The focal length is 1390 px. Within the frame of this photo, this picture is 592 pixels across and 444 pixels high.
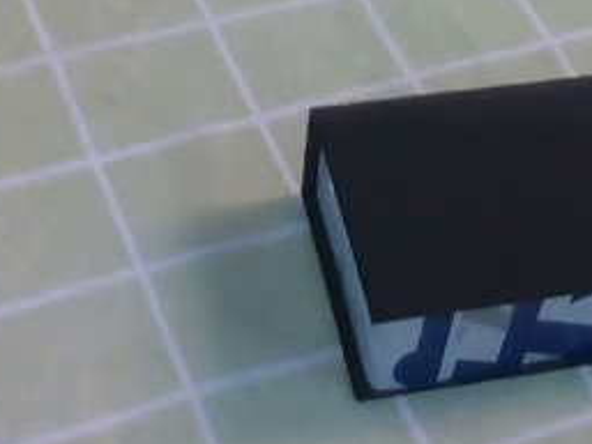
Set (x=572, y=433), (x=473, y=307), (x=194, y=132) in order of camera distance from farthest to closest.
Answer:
(x=194, y=132) → (x=572, y=433) → (x=473, y=307)

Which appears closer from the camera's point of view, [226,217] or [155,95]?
[226,217]

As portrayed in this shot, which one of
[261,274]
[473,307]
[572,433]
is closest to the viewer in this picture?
[473,307]

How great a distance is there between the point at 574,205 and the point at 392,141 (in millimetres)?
48

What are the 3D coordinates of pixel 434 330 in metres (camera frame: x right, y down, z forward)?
(0.032, 0.025, 0.323)

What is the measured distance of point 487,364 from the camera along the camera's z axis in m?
0.34

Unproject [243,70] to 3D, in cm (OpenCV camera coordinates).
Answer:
(-1.6, -4.5, 41.6)

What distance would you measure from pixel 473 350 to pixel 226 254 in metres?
0.08

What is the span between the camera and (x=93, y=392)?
1.131ft

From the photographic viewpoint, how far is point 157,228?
0.38 meters

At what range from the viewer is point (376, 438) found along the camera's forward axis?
340mm

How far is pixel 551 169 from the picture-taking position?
34.3 cm

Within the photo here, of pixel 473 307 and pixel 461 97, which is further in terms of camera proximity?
pixel 461 97

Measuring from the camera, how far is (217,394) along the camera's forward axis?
34.6cm

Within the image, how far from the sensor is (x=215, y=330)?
35.7 cm

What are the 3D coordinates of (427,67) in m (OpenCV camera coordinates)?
(0.040, -0.047, 0.420)

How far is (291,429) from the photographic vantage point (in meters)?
0.34

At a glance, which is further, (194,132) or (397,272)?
(194,132)

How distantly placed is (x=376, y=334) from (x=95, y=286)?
0.278 ft

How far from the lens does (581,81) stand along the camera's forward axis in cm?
36.2

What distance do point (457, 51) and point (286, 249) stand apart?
0.09 meters

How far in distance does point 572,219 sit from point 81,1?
17.7cm

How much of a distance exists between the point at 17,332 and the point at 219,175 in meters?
0.07
